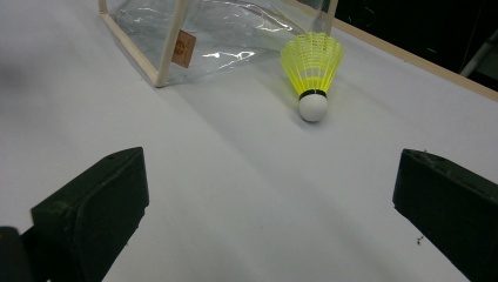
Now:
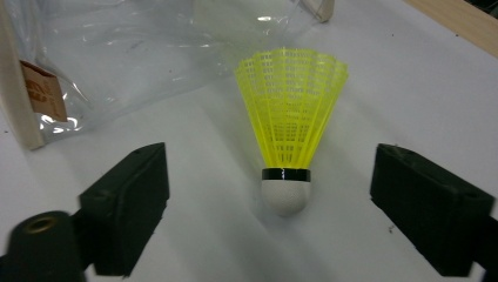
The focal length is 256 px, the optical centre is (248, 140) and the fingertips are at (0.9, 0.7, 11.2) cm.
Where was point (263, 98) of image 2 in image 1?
[300, 57]
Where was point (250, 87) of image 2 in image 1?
[292, 54]
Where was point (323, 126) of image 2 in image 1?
[332, 73]
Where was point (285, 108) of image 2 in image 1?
[313, 60]
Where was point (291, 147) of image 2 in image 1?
[316, 80]
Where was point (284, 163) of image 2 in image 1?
[312, 87]
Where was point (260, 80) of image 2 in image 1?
[298, 49]
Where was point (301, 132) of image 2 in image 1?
[321, 72]
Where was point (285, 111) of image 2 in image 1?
[313, 61]
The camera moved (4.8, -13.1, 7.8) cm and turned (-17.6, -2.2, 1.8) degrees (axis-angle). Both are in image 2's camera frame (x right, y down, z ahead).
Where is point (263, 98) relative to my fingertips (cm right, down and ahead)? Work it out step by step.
Same point in image 1: (300, 57)
Lens distortion: small
Corrected for the turn = (300, 57) rotated by (17.6, 2.2, -1.8) degrees = (316, -47)
Shift in y = -47 - 98 = -145 px
Pixels from centre = -47 - 140 = -187 px
Depth = (focal length × move down - pixels from centre × move ahead) / shift = (256 × (-13.1) - (-187) × 7.8) / (-145) = (-3353.6 - (-1458.6)) / (-145) = -1895 / (-145) = 13.1 cm
Right of the camera = (x - centre x) × depth / focal length = (263 - 248) × 13.1 / 256 = 0.8 cm
Down from the camera = (y - centre y) × depth / focal length = (98 - 140) × 13.1 / 256 = -2.1 cm
From the fingertips = (right, down, depth) - fingertips = (0.8, -2.1, 13.1) - (0.9, 0.7, 11.2) = (-0.1, -2.8, 1.9) cm
Is that point where the fingertips would close? no
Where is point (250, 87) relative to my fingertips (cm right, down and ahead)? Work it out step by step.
Same point in image 1: (292, 54)
Lens distortion: small
Corrected for the turn = (292, 54) rotated by (17.6, 2.2, -1.8) degrees = (306, -50)
Shift in y = -50 - 87 = -137 px
Pixels from centre = -50 - 140 = -190 px
Depth = (focal length × move down - pixels from centre × move ahead) / shift = (256 × (-13.1) - (-190) × 7.8) / (-137) = (-3353.6 - (-1482)) / (-137) = -1871.6 / (-137) = 13.7 cm
Right of the camera = (x - centre x) × depth / focal length = (250 - 248) × 13.7 / 256 = 0.1 cm
Down from the camera = (y - centre y) × depth / focal length = (87 - 140) × 13.7 / 256 = -2.8 cm
From the fingertips = (right, down, depth) - fingertips = (0.1, -2.8, 13.7) - (0.9, 0.7, 11.2) = (-0.8, -3.5, 2.5) cm
Is that point where the fingertips would close? no
